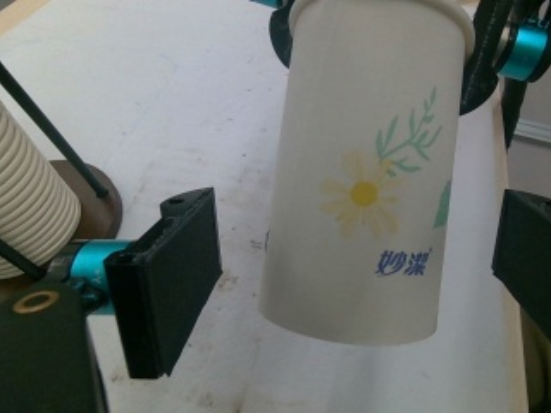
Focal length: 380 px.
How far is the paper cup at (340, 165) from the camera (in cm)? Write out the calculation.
True size ≈ 3.7 cm
Endpoints: (278, 159), (450, 177)
Size in the image = √((450 - 278)² + (177 - 159)²) = 173 px
Depth = focal length × true size / size in the image = 380 × 3.7 / 173 = 8.1 cm
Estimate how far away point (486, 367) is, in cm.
21.0
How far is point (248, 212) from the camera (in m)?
0.267
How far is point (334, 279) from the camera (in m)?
0.075
